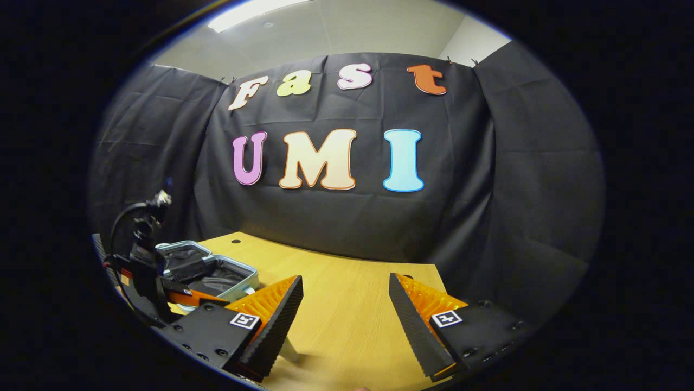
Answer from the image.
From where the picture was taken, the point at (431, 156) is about 649 mm away.
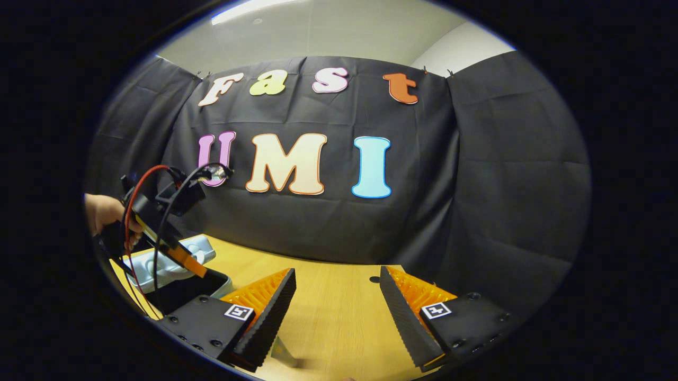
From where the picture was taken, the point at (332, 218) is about 703 mm away.
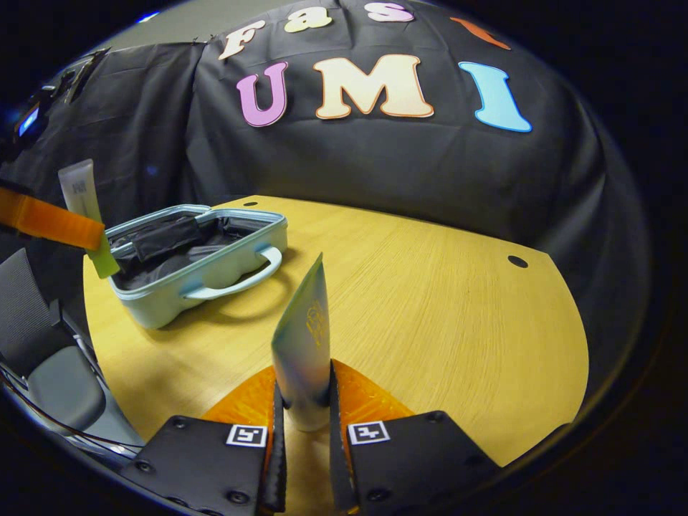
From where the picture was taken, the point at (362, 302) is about 316 mm away.
